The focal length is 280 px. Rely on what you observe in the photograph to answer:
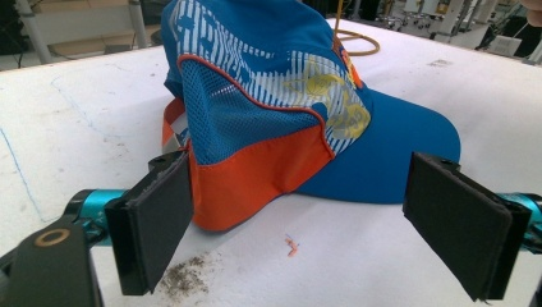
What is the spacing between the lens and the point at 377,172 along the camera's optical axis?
0.183 m

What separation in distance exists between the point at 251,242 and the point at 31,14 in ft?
5.905

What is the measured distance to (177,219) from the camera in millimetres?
80

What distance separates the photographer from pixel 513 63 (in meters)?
0.468

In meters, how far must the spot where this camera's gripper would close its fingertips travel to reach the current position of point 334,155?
0.071

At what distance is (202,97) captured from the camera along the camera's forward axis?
0.459 feet

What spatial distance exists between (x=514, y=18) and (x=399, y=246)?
364.6 centimetres

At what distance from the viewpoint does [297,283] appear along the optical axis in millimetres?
135

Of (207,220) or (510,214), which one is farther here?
(207,220)

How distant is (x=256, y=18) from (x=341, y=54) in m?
0.063

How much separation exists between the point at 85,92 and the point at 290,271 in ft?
0.894

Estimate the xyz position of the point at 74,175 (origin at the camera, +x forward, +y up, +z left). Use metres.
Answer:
(0.183, -0.015, 0.131)

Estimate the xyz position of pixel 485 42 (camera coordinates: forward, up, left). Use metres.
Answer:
(2.739, 1.102, -2.129)

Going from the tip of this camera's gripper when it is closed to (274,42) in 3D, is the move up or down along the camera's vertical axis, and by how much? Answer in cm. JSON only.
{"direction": "up", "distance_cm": 8.3}

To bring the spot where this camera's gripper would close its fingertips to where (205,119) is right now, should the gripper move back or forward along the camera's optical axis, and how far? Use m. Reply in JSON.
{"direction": "forward", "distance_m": 0.024}

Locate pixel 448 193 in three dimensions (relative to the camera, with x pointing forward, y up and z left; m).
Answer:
(0.079, -0.012, -0.051)

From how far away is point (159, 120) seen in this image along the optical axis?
24.5 centimetres

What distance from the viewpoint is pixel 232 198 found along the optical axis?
147mm

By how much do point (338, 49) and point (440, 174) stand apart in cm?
12.9

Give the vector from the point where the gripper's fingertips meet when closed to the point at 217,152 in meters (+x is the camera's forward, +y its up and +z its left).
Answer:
(0.026, 0.008, 0.036)

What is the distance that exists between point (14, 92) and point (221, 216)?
0.271 m

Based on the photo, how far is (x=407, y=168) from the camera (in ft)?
0.612

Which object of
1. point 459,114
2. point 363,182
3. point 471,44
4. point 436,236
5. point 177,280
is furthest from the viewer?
point 471,44

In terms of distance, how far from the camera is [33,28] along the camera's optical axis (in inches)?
53.74

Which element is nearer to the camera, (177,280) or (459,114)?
(177,280)

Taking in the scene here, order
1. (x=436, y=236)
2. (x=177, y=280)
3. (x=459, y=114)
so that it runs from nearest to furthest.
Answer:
(x=436, y=236) < (x=177, y=280) < (x=459, y=114)

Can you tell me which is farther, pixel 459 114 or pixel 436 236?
pixel 459 114
